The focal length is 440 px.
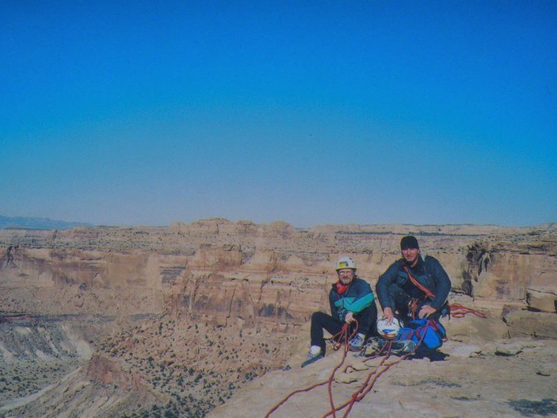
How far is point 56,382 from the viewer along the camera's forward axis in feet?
131

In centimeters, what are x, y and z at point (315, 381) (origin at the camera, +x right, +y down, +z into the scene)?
(61, 285, 721)

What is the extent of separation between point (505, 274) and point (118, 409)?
27063 mm

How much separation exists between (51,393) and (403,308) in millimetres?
35793

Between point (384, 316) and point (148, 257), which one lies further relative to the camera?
point (148, 257)

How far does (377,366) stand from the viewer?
7.48 meters

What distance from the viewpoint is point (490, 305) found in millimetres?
21015

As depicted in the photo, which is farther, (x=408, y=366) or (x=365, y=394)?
(x=408, y=366)

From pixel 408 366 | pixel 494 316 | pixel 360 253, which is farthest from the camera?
pixel 360 253

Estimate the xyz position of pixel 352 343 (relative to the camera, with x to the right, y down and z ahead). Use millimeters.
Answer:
(1432, 2624, 8504)

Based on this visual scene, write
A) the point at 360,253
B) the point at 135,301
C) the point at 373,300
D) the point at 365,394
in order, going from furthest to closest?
the point at 135,301 → the point at 360,253 → the point at 373,300 → the point at 365,394

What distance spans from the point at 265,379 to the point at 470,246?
32.0 metres

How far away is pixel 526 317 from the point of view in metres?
10.3

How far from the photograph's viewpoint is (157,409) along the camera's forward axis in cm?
2937

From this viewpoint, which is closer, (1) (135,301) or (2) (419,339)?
(2) (419,339)

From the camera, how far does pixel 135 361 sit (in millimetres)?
36238

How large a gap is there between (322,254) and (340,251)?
9.41 ft

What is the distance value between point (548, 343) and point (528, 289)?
9.51 feet

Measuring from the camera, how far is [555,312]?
33.9 ft

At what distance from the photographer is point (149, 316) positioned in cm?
6140

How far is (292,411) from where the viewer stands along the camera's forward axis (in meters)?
5.91

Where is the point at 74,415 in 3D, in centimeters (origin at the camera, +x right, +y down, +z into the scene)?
(-1443, 1455, 3058)

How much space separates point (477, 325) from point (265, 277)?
36.2 m
